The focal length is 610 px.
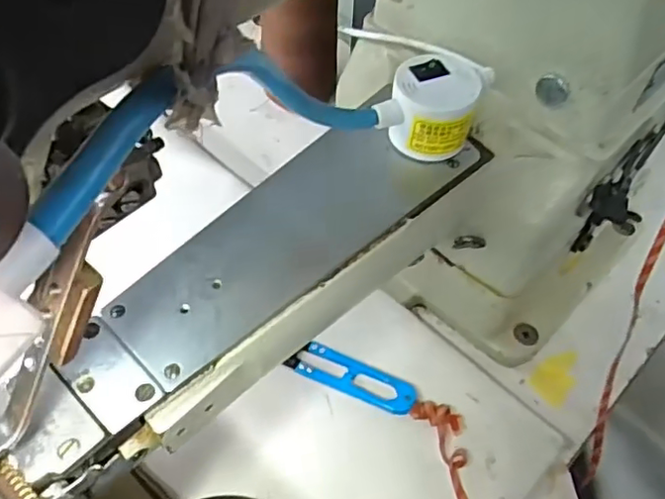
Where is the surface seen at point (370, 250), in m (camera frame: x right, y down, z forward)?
(0.015, 0.001, 0.248)

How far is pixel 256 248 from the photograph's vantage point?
24.0 cm

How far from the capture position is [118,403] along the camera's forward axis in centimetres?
20.4

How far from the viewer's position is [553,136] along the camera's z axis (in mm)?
273

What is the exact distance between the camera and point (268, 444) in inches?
13.22

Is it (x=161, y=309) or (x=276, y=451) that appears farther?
(x=276, y=451)

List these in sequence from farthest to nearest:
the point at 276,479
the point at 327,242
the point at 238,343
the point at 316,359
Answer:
1. the point at 316,359
2. the point at 276,479
3. the point at 327,242
4. the point at 238,343

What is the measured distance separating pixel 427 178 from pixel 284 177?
0.202ft

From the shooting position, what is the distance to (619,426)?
23.43 inches

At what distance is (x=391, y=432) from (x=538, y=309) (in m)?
0.135

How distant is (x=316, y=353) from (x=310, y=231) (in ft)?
0.440

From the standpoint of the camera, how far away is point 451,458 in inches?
12.72

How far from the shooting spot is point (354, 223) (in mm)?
251

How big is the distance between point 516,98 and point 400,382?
0.542ft

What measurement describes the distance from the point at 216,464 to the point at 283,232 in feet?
0.506

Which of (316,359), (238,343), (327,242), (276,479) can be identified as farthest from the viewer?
(316,359)

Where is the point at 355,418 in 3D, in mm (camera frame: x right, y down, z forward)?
(13, 94, 340)

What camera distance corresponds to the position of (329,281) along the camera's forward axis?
0.239m

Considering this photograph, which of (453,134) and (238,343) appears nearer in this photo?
(238,343)

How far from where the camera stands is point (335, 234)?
24.7 cm

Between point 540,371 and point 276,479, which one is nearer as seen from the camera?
point 276,479

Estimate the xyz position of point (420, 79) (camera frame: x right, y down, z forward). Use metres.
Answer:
(0.037, -0.071, 0.255)

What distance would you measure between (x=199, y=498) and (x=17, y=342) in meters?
0.243
